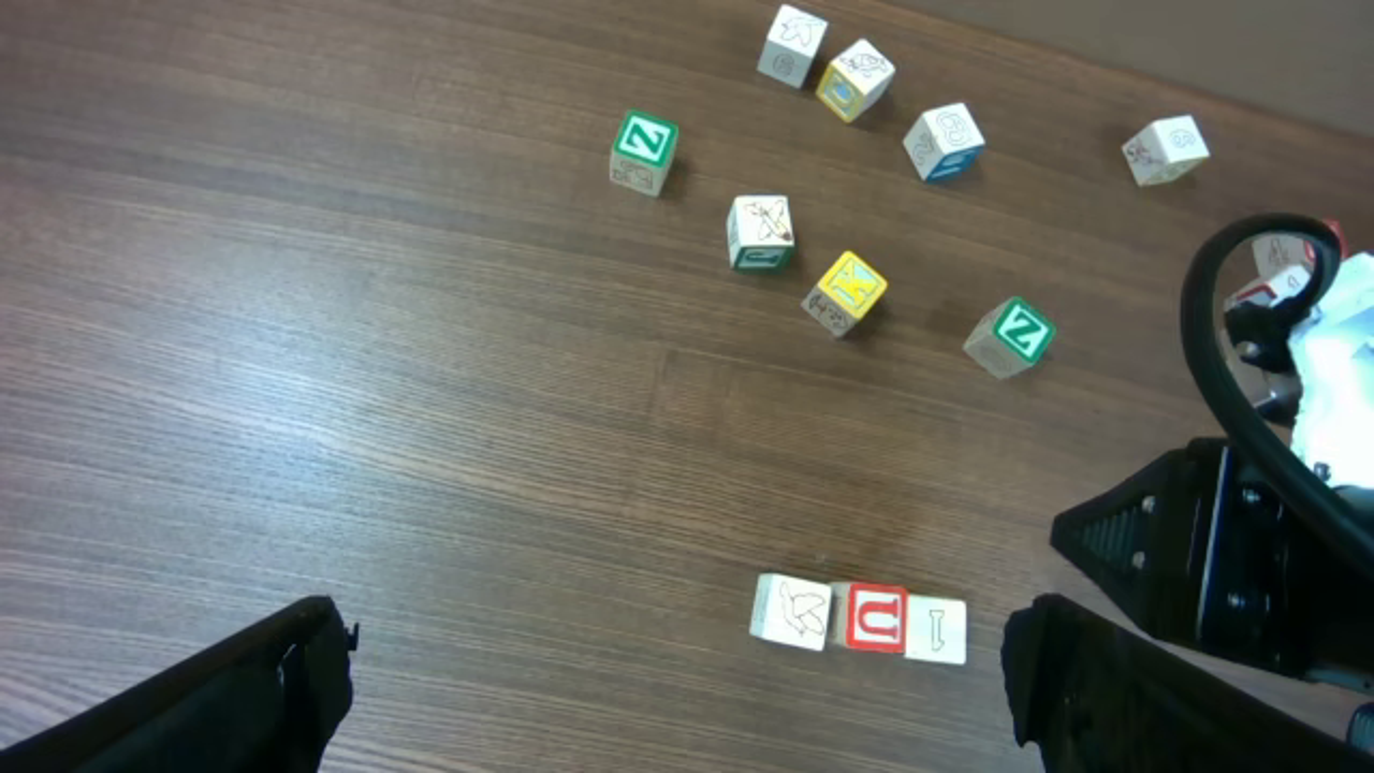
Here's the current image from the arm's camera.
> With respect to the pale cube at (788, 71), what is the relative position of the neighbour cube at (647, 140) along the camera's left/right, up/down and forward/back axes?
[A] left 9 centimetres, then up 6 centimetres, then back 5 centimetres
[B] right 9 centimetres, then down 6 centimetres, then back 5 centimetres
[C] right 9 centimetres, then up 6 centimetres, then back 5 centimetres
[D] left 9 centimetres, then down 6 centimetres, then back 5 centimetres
[D] left 9 centimetres, then down 6 centimetres, then back 5 centimetres
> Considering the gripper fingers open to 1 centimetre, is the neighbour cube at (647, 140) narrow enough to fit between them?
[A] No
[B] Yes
[A] No
